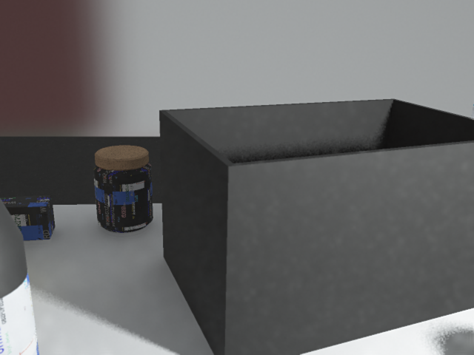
The jar at (123, 188) has a depth from the camera of 57.0 centimetres.
In camera coordinates, the surface at (216, 137) has a depth of 51.1 centimetres.
The photo places the surface at (272, 314) at a depth of 36.4 centimetres.
The surface at (286, 245) sits 34.8 centimetres from the camera.
